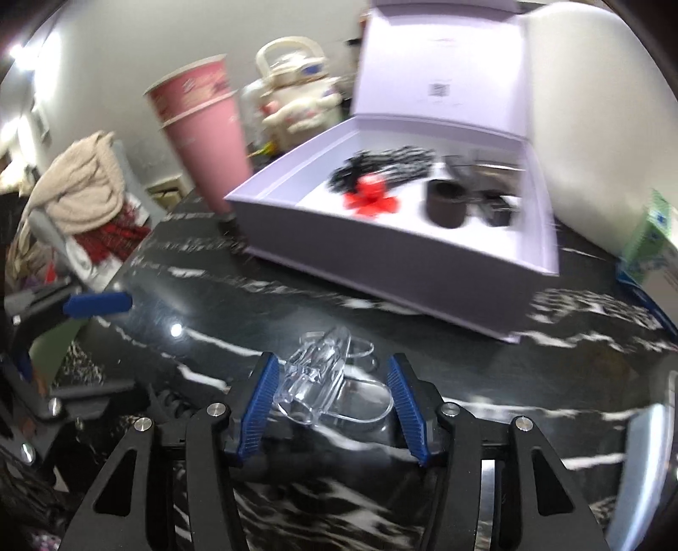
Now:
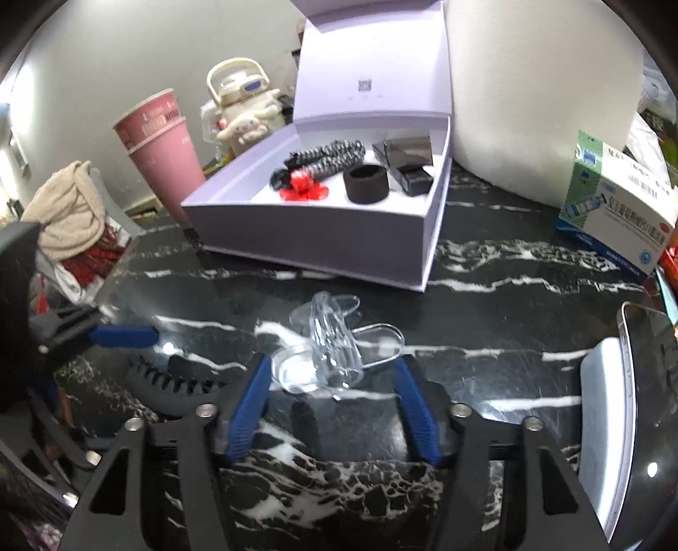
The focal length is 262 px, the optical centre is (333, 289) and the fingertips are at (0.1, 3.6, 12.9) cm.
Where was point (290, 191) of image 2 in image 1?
[354, 196]
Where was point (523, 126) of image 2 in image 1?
[601, 170]
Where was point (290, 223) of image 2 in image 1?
[367, 243]
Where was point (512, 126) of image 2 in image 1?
[590, 166]
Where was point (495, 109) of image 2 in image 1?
[574, 145]
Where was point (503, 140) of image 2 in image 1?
[579, 180]
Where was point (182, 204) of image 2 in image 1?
[228, 197]
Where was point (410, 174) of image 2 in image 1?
[494, 201]
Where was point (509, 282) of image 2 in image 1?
[584, 338]
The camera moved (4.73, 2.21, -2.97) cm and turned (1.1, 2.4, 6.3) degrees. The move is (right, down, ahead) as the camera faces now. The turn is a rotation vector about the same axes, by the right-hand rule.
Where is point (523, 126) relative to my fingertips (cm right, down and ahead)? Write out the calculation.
Match in image 1: (601, 170)
Lens distortion: too large to triangulate
Estimated depth ≈ 15.9 cm
Right of the camera ≈ 17.6 cm
Down from the camera ≈ -15.1 cm
From the fingertips = (right, down, depth) − fingertips = (17.6, -15.1, 15.9) − (0.1, 3.6, 12.9) = (17.5, -18.7, 3.0) cm
Would closing now pinch that exact spot? no
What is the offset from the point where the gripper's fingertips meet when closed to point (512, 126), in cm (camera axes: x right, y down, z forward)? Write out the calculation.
Match in image 1: (590, 166)
Lens distortion: too large to triangulate
Estimated depth ≈ 16.8 cm
Right of the camera ≈ 17.0 cm
Down from the camera ≈ -15.5 cm
From the fingertips = (right, down, depth) − fingertips = (17.0, -15.5, 16.8) − (0.1, 3.6, 12.9) = (16.9, -19.1, 3.9) cm
Would closing now pinch that exact spot? no
